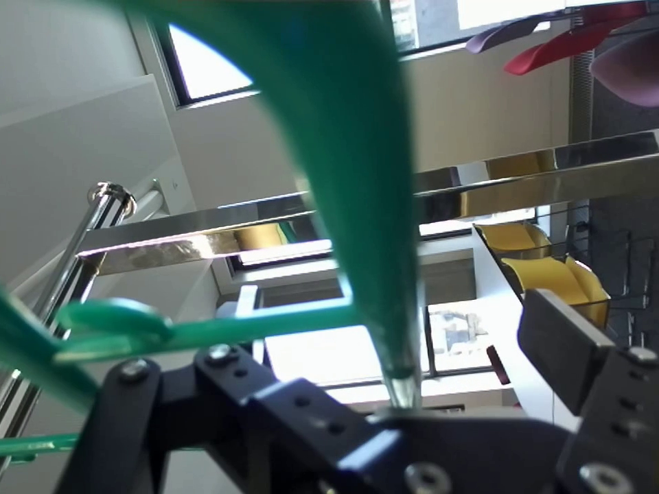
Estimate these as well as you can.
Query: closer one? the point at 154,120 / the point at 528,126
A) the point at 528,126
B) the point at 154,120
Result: B) the point at 154,120
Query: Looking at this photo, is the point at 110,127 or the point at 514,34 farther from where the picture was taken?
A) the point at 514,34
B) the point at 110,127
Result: A) the point at 514,34
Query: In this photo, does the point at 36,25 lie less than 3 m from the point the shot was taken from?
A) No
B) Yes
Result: B) Yes
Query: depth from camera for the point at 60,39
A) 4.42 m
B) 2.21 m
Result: B) 2.21 m
